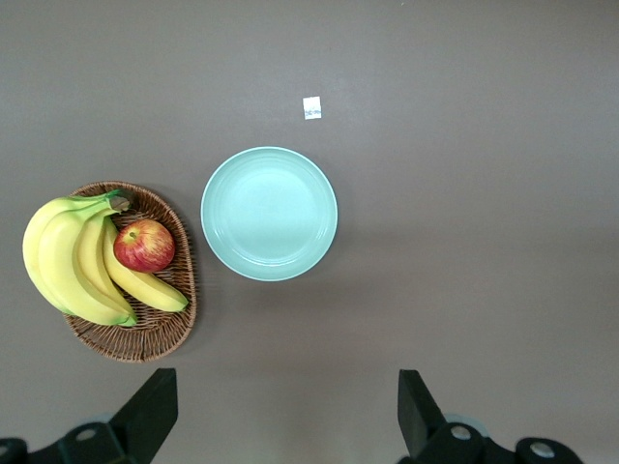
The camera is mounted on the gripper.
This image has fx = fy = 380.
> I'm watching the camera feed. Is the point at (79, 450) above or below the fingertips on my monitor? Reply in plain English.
In the image, the point at (79, 450) is below the fingertips.
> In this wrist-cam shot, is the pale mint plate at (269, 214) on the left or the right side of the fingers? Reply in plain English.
Left, judging by the image.
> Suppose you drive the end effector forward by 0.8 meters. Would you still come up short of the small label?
Nope
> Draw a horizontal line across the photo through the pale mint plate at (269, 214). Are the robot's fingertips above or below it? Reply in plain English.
The robot's fingertips appear below the pale mint plate at (269, 214) in the photo.
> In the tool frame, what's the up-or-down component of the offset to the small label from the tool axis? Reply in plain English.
Jog 0.213 meters up.
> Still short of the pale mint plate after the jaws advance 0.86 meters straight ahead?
Nope
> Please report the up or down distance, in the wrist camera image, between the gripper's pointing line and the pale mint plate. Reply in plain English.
0.060 meters up relative to the gripper axis.
